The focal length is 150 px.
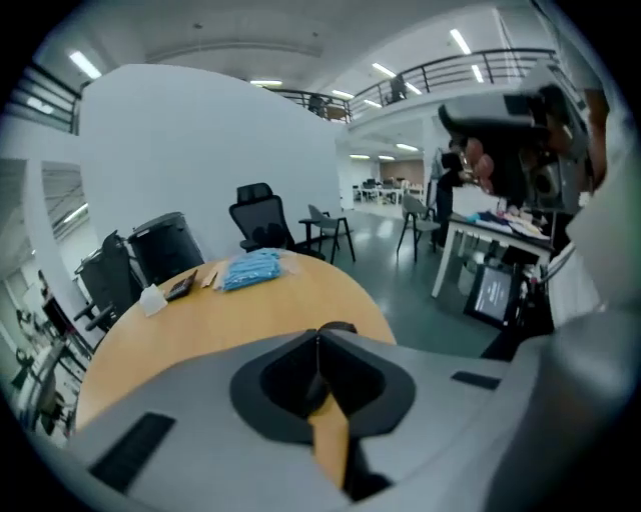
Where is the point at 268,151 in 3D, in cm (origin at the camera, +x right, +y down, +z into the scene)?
(-72.4, -146.6, 181.1)

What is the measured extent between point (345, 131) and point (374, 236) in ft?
12.403

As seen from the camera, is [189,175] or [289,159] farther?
[289,159]

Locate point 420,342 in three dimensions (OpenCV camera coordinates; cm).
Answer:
(80.9, 71.0, 99.8)

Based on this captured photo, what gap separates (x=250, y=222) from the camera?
4.109ft

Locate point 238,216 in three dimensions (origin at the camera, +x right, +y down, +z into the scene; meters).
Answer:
(-0.703, -0.338, 1.187)

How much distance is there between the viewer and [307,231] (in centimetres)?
131.5

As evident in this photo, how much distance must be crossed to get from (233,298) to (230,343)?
16.4cm

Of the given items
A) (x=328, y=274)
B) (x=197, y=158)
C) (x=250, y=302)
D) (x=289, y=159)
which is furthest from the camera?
(x=289, y=159)

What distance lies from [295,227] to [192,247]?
1516mm

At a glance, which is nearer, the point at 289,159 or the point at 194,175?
the point at 194,175

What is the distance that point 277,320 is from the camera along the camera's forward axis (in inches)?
12.84

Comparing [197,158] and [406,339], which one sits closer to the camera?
[406,339]

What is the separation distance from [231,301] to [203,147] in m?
2.102

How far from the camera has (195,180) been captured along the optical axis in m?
1.421

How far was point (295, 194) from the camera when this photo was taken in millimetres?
2253

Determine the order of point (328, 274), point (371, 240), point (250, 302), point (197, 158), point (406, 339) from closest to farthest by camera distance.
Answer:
1. point (250, 302)
2. point (328, 274)
3. point (406, 339)
4. point (197, 158)
5. point (371, 240)

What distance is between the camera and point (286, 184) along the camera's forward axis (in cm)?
211.8

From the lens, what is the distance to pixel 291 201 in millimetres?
2252

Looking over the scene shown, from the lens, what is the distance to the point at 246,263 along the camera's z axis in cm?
52.0

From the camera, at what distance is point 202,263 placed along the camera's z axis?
4.599 ft

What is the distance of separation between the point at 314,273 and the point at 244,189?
1172 millimetres

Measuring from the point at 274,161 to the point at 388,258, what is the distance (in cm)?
220.4
